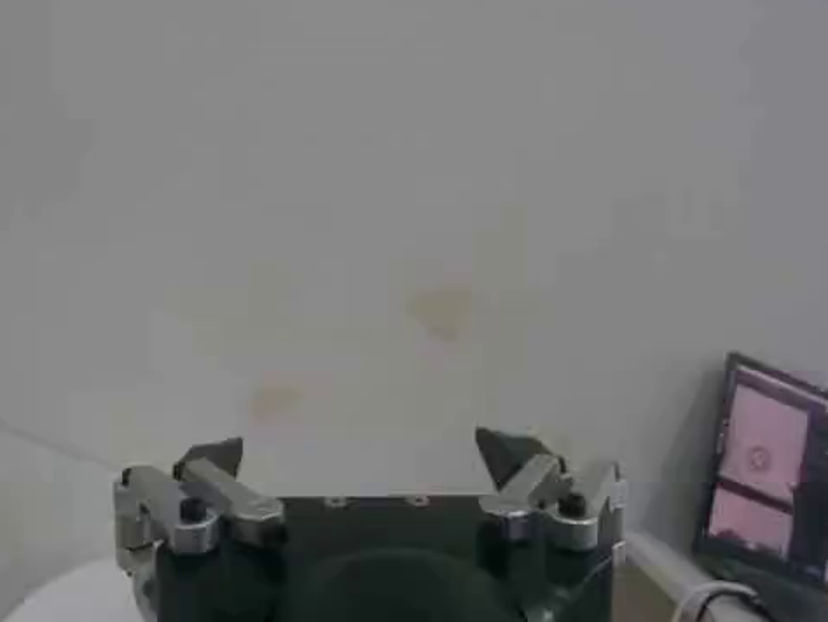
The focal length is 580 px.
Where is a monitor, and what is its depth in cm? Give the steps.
Position in the image: (795, 514)
Edges: (792, 576), (826, 391)
Size in the image = sqrt((826 - 792)^2 + (576 - 391)^2) = 188 px
Physical size ≈ 23.0 cm
Depth = focal length * physical size / size in the image = 580 * 23.0 / 188 = 71.0 cm
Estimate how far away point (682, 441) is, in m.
0.73
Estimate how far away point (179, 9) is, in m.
0.64
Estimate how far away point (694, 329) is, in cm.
71.3
